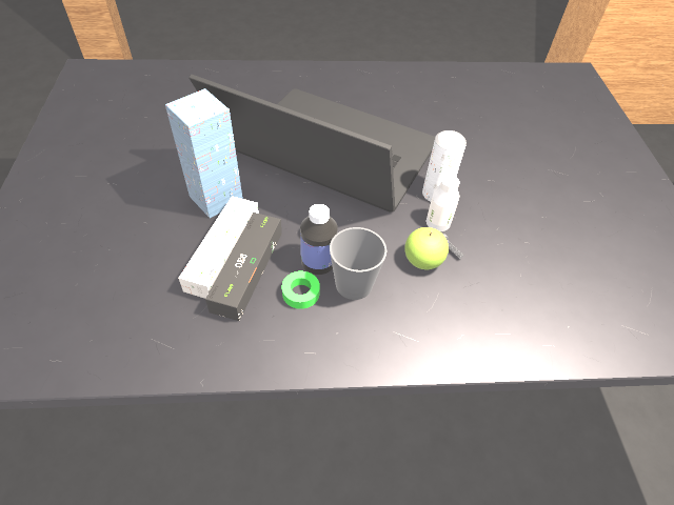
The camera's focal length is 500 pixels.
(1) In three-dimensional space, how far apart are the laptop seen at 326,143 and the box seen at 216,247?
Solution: 10 inches.
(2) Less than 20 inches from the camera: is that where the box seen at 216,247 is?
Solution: No.
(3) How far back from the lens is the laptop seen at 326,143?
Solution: 31 inches.
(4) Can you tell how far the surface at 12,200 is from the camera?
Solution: 36 inches.
